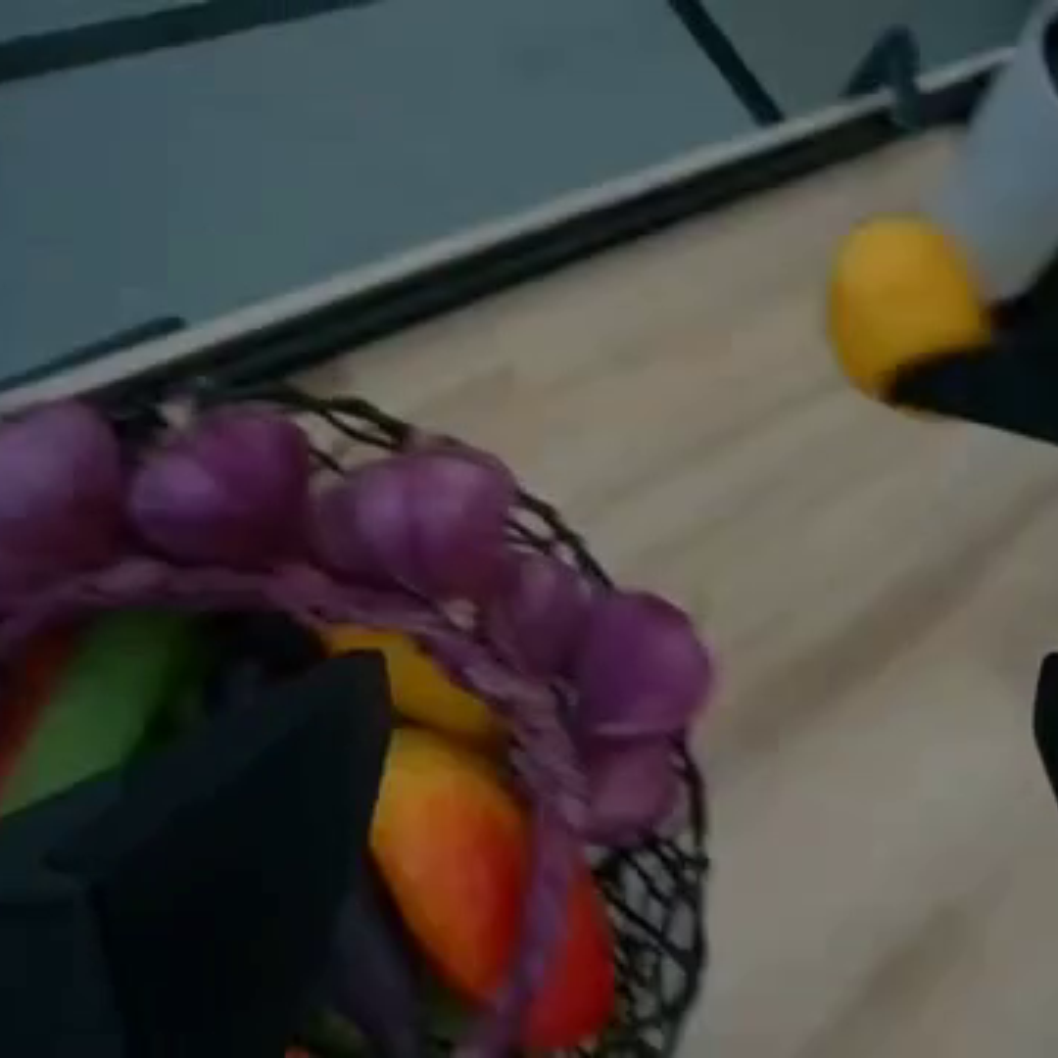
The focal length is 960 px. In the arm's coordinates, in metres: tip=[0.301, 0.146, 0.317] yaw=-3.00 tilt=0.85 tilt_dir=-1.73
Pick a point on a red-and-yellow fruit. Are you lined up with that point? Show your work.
Red-and-yellow fruit: pixel (451, 833)
Going straight down, the gripper lands at: (448, 889)
Gap right in the image ≈ -0.001 m
Gap up in the image ≈ 0.017 m
Image right, in the arm's axes = (cos(yaw), sin(yaw)) = (cos(-3.00), sin(-3.00)) = (-0.990, -0.141)
Image up, in the arm's axes = (-sin(yaw), cos(yaw)) = (0.141, -0.990)
Move = gap right × image right + gap up × image up = -0.001 × (-0.990, -0.141) + 0.017 × (0.141, -0.990) = (0.003, -0.017) m
New position = tip + move = (0.301, 0.146) + (0.003, -0.017) = (0.304, 0.129) m
Length of the move = √(0.003² + (-0.017)²) = 0.017 m
Lined up (within 0.02 m)? 0.017 < 0.02, so yes
